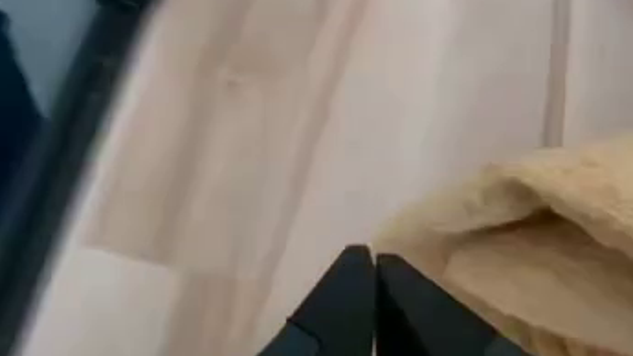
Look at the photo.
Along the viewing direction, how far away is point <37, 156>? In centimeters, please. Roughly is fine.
Estimated at 18cm.
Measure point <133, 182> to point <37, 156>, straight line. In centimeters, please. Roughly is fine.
Straight line: 3cm.
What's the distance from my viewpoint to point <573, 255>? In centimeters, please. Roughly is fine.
I'd say 14cm.
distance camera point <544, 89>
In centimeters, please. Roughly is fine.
I'd say 20cm.
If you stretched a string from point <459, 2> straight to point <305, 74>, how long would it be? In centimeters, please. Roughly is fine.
The distance is about 6cm.
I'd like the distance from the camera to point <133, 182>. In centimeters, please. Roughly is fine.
18cm.
